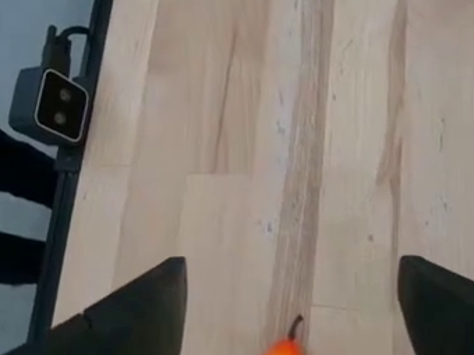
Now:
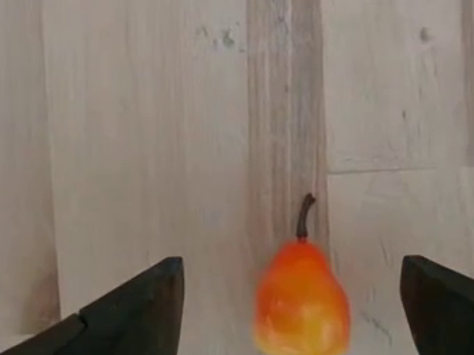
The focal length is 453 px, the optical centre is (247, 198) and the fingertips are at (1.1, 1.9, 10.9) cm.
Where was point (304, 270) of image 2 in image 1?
out of view
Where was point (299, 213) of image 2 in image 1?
[292, 324]
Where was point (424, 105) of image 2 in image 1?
[368, 275]
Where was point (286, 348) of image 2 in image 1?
out of view
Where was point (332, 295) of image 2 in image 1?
out of view
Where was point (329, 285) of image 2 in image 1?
out of view
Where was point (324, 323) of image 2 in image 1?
out of view
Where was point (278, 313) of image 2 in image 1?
out of view
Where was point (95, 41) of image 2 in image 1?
[204, 221]
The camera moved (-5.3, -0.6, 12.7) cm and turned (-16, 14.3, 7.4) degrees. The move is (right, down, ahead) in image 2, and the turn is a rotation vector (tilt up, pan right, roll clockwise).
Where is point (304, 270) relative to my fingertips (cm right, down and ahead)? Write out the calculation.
Same point in image 1: out of view, so can't triangulate
Depth by eye ≈ 12.9 cm
Right of the camera = (x - centre x) × depth / focal length = (304 - 247) × 12.9 / 453 = 1.6 cm
Down from the camera = (y - centre y) × depth / focal length = (270 - 198) × 12.9 / 453 = 2.1 cm
Offset = (right, down, depth) - fingertips = (1.6, 2.1, 12.9) - (1.1, 1.9, 10.9) = (0.5, 0.2, 2.0) cm
Between the fingers? no
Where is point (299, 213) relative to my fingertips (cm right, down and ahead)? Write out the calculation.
Same point in image 1: (292, 324)
Lens distortion: small
Without the rotation = (292, 324) rotated by (16, -14.3, -7.4) degrees = (186, 195)
Shift in x = 186 - 299 = -113 px
Pixels from centre = 186 - 247 = -61 px
Depth = (focal length × move right - pixels from centre × move ahead) / shift = (453 × (-5.3) - (-61) × 12.7) / (-113) = (-2400.9 - (-774.7)) / (-113) = -1626.2 / (-113) = 14.4 cm
Right of the camera = (x - centre x) × depth / focal length = (299 - 247) × 14.4 / 453 = 1.7 cm
Down from the camera = (y - centre y) × depth / focal length = (213 - 198) × 14.4 / 453 = 0.5 cm
Offset = (right, down, depth) - fingertips = (1.7, 0.5, 14.4) - (1.1, 1.9, 10.9) = (0.6, -1.4, 3.5) cm
Between the fingers? no
